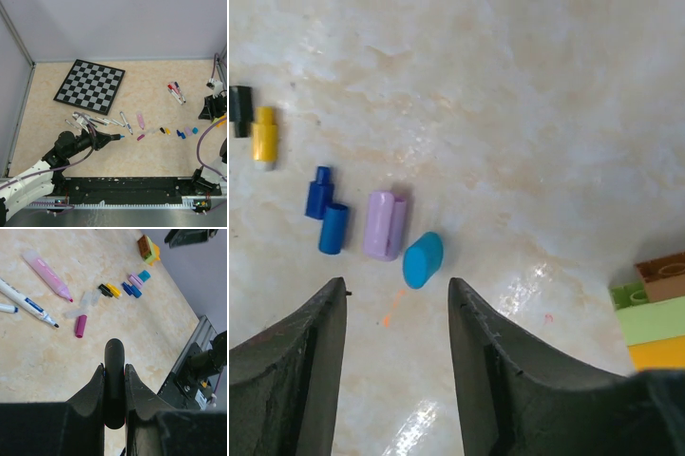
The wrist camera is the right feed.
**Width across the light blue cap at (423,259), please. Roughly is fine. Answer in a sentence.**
A gripper closing on the light blue cap at (423,259) needs an opening of about 2 cm.

